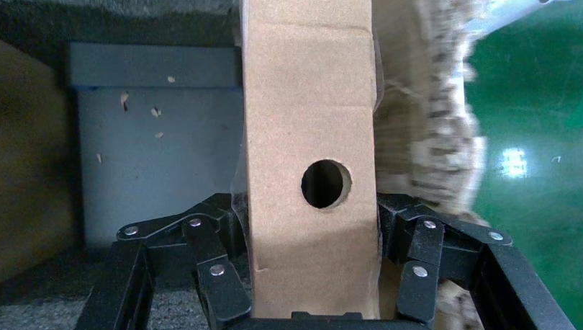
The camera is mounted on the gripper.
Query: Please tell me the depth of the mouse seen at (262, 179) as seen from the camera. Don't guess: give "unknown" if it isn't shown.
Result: unknown
Query: Point to any box, then give the depth in centimetres. Don't guess: give "unknown" if it isn't shown.
Result: (309, 122), 11.9 cm
